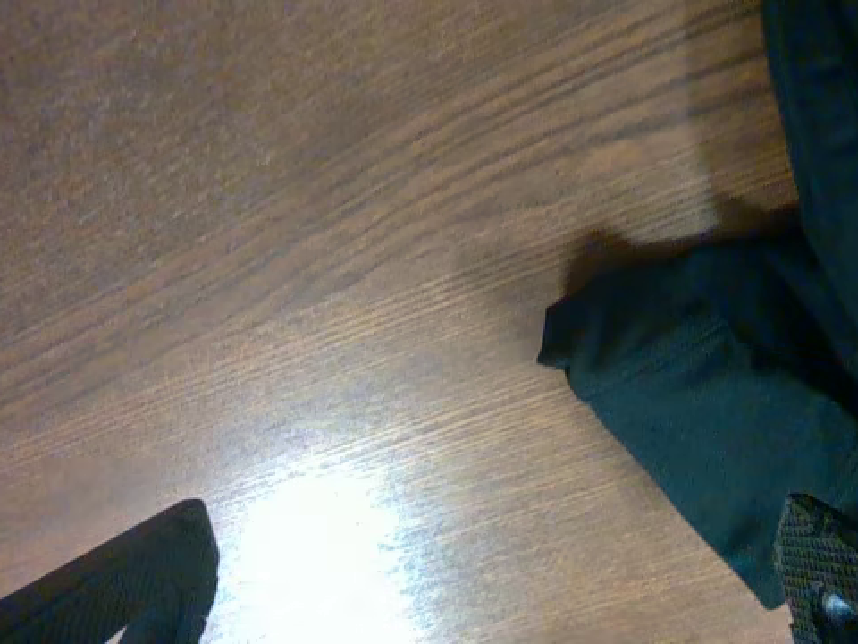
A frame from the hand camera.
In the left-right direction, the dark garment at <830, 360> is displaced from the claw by 9.8 cm right.
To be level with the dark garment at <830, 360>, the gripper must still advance 7.8 cm.
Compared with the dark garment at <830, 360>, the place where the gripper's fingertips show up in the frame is lower.
